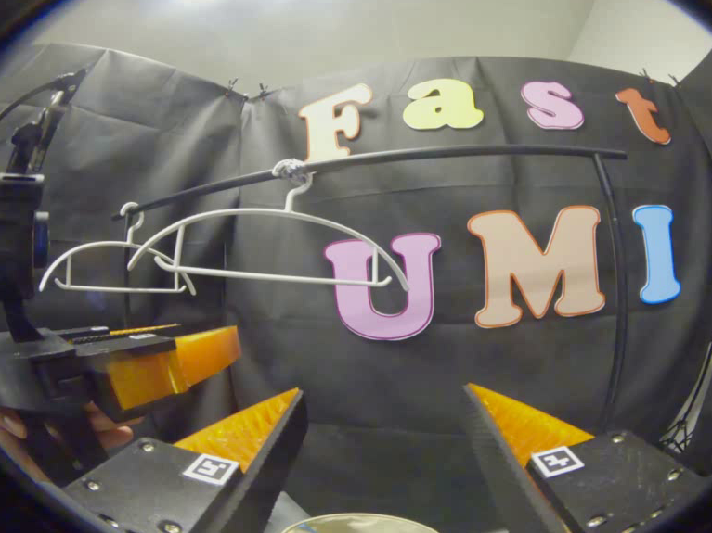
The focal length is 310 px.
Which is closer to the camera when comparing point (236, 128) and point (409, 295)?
point (409, 295)

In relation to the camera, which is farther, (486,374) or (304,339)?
(304,339)

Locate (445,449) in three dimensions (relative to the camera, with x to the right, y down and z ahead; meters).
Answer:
(0.226, 0.554, 0.620)

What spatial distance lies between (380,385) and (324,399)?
0.172 meters

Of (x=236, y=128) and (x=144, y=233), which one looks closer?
(x=144, y=233)

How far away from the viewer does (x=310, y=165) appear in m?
0.402

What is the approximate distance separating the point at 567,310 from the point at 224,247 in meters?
0.968

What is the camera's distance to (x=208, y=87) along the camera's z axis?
0.802 metres

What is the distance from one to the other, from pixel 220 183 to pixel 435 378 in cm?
67.1

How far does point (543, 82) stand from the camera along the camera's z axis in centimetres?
65.4

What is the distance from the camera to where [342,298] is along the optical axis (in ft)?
2.543

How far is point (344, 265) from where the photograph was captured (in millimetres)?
793

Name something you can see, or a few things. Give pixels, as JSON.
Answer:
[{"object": "hamper", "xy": [377, 532]}]

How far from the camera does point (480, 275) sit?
65.7 cm

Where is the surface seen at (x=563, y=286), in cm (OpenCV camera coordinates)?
(49.4, 5.4, 57.9)

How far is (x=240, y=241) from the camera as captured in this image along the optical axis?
854mm

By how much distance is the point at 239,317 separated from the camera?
0.807 meters

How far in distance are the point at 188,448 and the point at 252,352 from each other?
0.775 m
